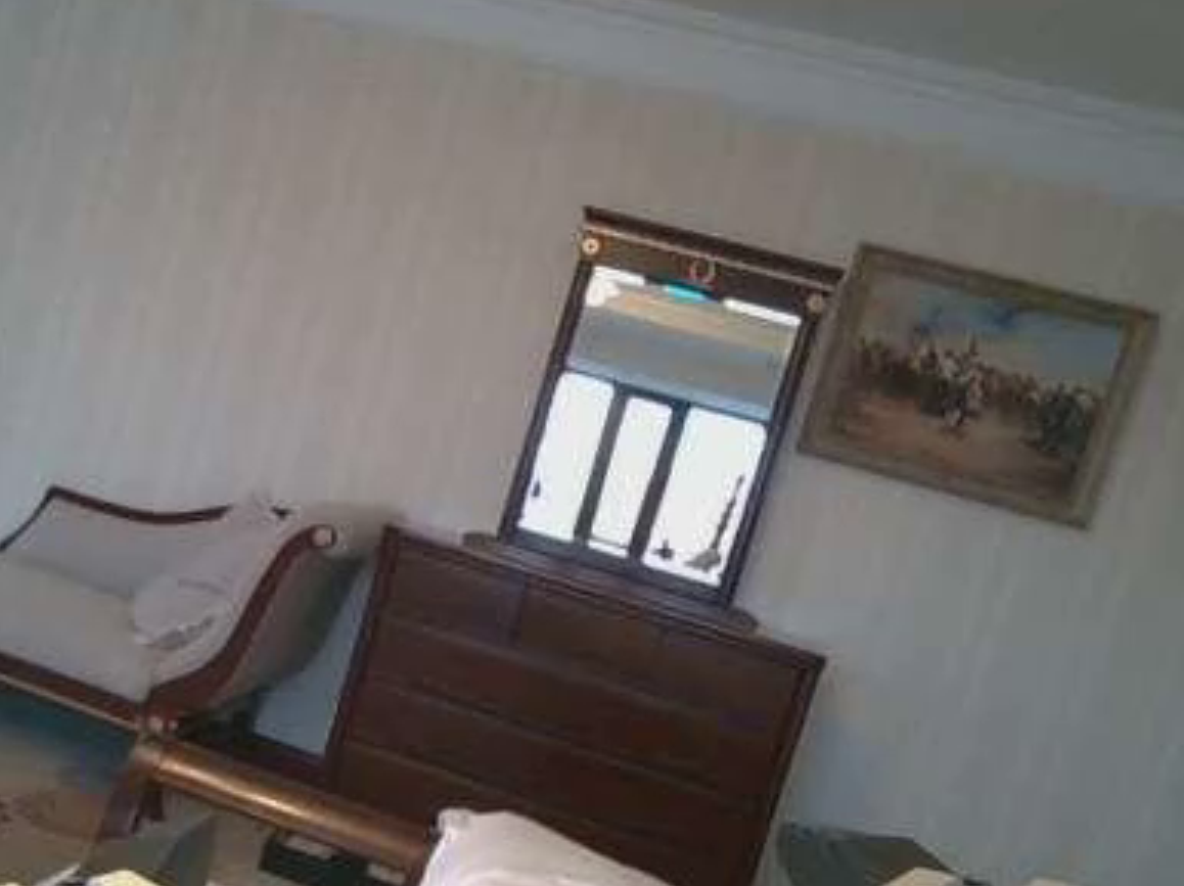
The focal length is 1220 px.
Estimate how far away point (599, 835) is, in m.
3.12
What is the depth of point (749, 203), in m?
3.44
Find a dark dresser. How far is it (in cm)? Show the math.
Location: (611, 715)
Opposite edges: (358, 657), (784, 772)
Size in the image = √((784 − 358)² + (772 − 657)²) = 441 px
Actual size ≈ 112.8 cm
Depth = focal length × actual size ÷ size in the image = 1220 × 112.8 ÷ 441 = 312.1 cm
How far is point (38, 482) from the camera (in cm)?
387.1
